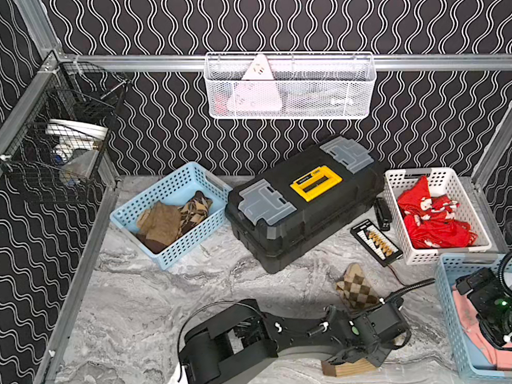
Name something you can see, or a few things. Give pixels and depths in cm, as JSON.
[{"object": "tan argyle sock", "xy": [197, 209], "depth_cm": 106.0}, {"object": "red white striped sock", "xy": [433, 232], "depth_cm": 100.1}, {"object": "brown sock", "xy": [157, 226], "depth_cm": 100.5}, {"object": "red santa sock", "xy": [417, 210], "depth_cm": 103.4}, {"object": "black board yellow connectors", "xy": [368, 234], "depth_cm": 106.4}, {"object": "black stapler", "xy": [382, 212], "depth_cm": 110.2}]
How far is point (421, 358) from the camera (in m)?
0.878
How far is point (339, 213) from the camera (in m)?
1.000
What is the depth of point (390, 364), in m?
0.870
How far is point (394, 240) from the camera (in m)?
1.075
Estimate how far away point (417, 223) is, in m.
1.002
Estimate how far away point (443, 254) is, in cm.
95.8
